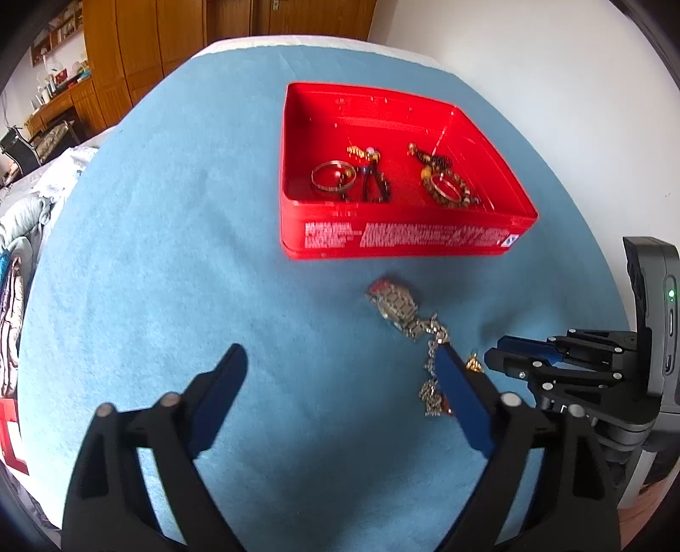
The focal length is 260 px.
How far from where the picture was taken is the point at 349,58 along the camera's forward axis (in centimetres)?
53.8

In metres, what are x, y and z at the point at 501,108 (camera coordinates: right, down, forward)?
(0.527, -0.566, 0.598)

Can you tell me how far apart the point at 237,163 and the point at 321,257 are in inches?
6.27

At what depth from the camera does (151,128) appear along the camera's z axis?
0.286 m

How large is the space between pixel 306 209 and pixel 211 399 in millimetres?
123

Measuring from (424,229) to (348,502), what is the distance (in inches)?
8.30

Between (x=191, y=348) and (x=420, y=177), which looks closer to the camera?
(x=191, y=348)

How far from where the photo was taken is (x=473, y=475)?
144 millimetres

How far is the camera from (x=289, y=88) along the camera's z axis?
0.246m

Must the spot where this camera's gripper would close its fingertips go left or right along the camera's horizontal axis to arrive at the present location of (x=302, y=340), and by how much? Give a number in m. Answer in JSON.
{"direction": "left", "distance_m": 0.027}

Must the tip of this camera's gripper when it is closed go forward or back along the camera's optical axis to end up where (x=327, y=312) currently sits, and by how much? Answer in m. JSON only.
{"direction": "forward", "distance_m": 0.064}

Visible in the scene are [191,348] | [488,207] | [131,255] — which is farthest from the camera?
[488,207]

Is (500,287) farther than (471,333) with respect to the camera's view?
Yes

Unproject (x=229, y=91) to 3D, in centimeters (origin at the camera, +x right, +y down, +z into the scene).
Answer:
(-20.6, -34.7, 35.4)

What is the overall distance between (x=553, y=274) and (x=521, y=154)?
1.097ft

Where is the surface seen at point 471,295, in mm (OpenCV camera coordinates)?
(121, 14, 223)

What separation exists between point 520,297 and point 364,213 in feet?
0.645

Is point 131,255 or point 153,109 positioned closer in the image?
point 131,255

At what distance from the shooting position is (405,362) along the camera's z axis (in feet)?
0.606

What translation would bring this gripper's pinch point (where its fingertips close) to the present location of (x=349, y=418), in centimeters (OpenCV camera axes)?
(0.6, 5.9, 2.9)

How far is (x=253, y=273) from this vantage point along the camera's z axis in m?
0.200

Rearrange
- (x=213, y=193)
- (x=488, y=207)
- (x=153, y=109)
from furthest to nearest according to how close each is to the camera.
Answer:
1. (x=153, y=109)
2. (x=488, y=207)
3. (x=213, y=193)

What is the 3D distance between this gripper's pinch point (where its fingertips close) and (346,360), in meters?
0.054

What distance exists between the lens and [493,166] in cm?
26.0

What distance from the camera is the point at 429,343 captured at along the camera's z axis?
19.4cm

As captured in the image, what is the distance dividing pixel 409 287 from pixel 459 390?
5.47 inches

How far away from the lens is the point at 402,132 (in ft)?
1.106
